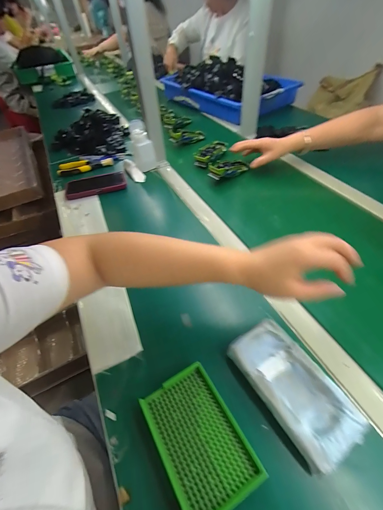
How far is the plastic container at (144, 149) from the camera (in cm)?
74.7
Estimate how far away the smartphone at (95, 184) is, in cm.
69.9
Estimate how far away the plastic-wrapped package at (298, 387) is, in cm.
31.7
